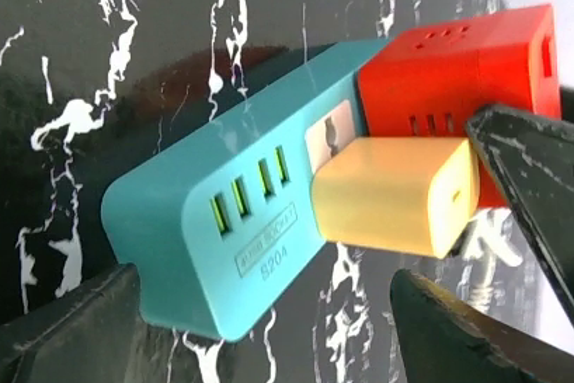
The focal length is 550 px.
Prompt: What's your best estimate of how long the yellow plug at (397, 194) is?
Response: ~5.8cm

